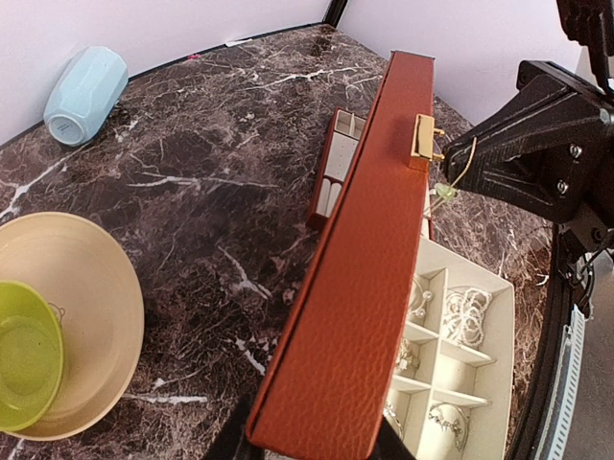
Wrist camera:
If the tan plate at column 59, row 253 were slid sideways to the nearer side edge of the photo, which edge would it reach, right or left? left
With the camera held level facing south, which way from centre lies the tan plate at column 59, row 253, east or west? east
